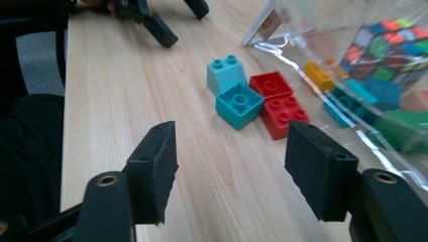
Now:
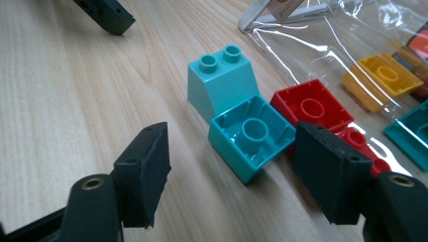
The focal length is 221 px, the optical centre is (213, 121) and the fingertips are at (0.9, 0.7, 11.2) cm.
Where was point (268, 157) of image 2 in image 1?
[246, 111]
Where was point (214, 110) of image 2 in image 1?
[220, 89]
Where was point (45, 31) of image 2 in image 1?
[129, 46]
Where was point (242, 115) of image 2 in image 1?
[234, 92]
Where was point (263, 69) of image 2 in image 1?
[253, 68]
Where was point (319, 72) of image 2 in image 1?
[288, 72]
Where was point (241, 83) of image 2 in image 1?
[236, 74]
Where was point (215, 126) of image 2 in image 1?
[218, 99]
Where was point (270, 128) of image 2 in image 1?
[247, 98]
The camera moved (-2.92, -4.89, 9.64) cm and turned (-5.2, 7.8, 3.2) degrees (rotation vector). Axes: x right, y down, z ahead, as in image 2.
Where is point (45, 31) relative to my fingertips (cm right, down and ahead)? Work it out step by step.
Same point in image 1: (129, 46)
Lens distortion: small
With the camera's turn undone = (129, 46) rotated by (5.2, -7.8, -3.2) degrees = (83, 23)
Disparity in x = 83 - 45 = 38 px
Pixels from centre = 83 - 213 = -130 px
Depth = (focal length × move right - pixels from centre × move ahead) / disparity = (221 × (-2.92) - (-130) × 9.64) / 38 = (-645.32 - (-1253.2)) / 38 = 607.88 / 38 = 16.0 cm
Right of the camera = (x - centre x) × depth / focal length = (45 - 213) × 16.0 / 221 = -12.2 cm
Down from the camera = (y - centre y) × depth / focal length = (31 - 121) × 16.0 / 221 = -6.5 cm
From the fingertips = (right, down, depth) - fingertips = (-12.2, -6.5, 16.0) - (0.9, 0.7, 11.2) = (-13.1, -7.2, 4.8) cm
Between the fingers? no
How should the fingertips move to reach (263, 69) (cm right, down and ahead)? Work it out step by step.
Same point in image 1: (253, 68)
Lens distortion: small
With the camera's turn undone = (253, 68) rotated by (5.2, -7.8, -3.2) degrees = (220, 46)
Disparity in x = 220 - 263 = -43 px
Pixels from centre = 220 - 213 = 7 px
Depth = (focal length × move right - pixels from centre × move ahead) / disparity = (221 × (-2.92) - 7 × 9.64) / (-43) = (-645.32 - 67.48) / (-43) = -712.8 / (-43) = 16.6 cm
Right of the camera = (x - centre x) × depth / focal length = (263 - 213) × 16.6 / 221 = 3.8 cm
Down from the camera = (y - centre y) × depth / focal length = (69 - 121) × 16.6 / 221 = -3.9 cm
From the fingertips = (right, down, depth) - fingertips = (3.8, -3.9, 16.6) - (0.9, 0.7, 11.2) = (2.9, -4.6, 5.4) cm
Between the fingers? no
